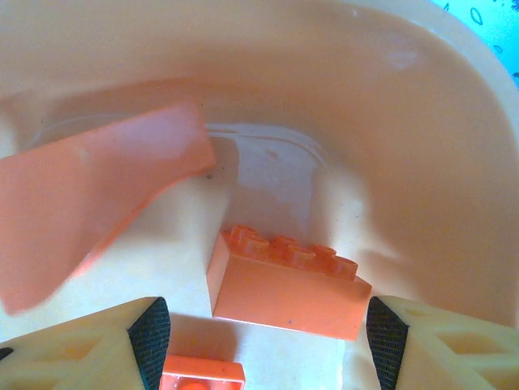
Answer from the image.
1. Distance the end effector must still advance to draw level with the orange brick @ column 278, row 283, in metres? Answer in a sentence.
The approach depth from the fingertips to the orange brick @ column 278, row 283 is about 0.007 metres.
